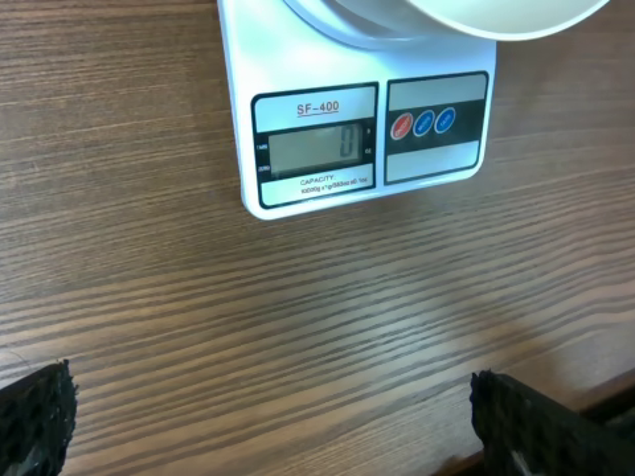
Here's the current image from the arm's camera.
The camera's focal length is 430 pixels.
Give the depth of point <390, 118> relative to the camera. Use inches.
Looks like 9.0 inches.
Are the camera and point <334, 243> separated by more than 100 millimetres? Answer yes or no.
yes
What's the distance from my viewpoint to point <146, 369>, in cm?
About 22.4 centimetres from the camera.
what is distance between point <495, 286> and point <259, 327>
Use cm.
~18.1 centimetres
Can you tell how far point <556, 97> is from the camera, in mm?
I'd say 303 millimetres.
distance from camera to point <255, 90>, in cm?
19.1 centimetres, roughly.
